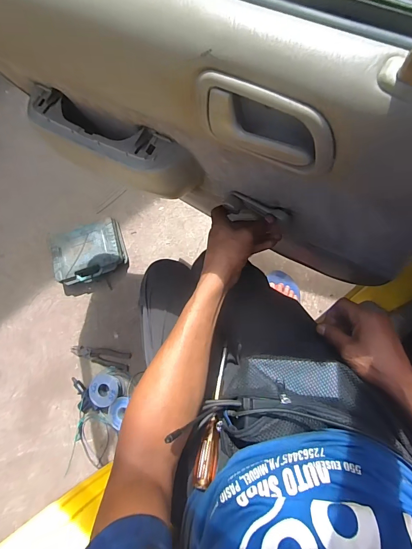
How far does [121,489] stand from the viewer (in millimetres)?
326

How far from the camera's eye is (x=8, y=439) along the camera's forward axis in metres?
1.114

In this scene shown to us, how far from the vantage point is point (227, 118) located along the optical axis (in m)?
0.281

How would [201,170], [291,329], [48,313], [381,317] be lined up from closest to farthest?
[381,317] → [201,170] → [291,329] → [48,313]

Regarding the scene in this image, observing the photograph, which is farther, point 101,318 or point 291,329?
point 101,318

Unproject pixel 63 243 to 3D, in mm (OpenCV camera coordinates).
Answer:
(-484, -106, 1134)

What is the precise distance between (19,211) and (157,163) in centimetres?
98.6

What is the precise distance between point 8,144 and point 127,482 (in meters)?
1.347

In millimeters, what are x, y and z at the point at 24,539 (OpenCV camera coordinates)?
(-254, 370, 465)

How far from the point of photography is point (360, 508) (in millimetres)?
293

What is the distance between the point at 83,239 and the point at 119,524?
96.4 centimetres

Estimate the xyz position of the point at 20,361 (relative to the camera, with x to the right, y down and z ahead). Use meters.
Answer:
(-0.640, 0.300, 1.152)

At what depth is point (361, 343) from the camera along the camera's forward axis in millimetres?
437

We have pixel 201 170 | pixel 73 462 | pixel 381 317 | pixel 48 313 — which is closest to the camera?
pixel 381 317

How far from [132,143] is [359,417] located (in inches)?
19.17

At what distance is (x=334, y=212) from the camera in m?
0.426

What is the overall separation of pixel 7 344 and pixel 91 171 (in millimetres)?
676

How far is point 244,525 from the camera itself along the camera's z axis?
1.110 feet

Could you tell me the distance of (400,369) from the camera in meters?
0.411

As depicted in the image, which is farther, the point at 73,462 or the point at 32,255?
the point at 32,255

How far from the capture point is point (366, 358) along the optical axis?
427 mm

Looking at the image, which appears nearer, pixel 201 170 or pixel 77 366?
pixel 201 170

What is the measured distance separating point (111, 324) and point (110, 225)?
13.21 inches
